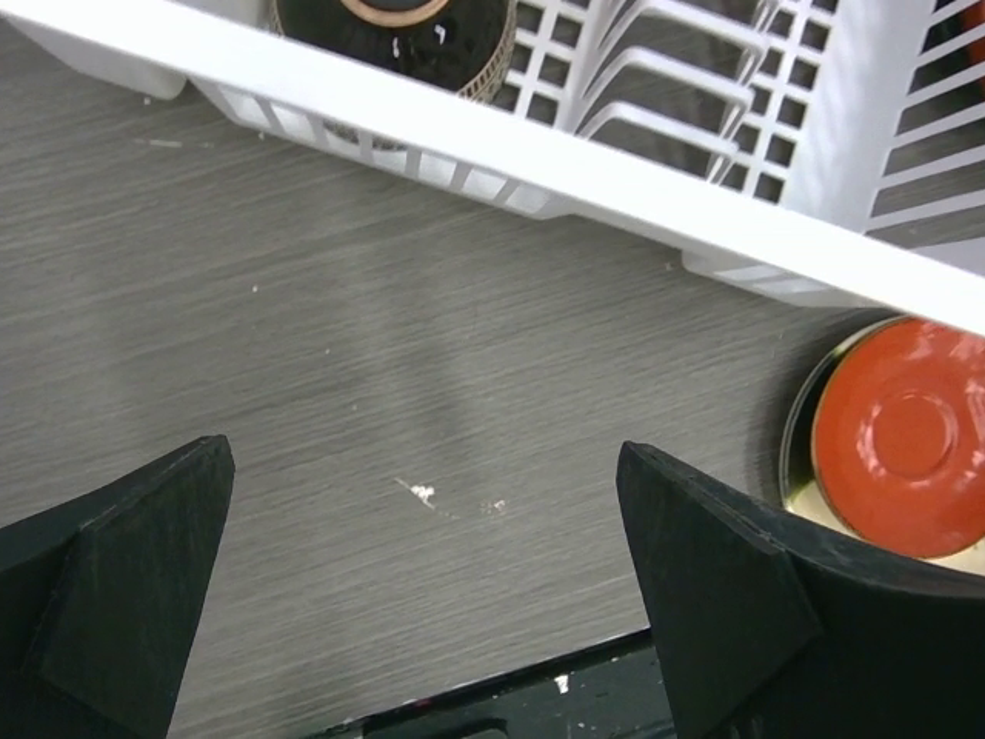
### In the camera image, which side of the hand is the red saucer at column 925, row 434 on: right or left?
right

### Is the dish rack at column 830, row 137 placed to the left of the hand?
no

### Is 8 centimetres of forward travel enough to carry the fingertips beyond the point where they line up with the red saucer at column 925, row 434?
no

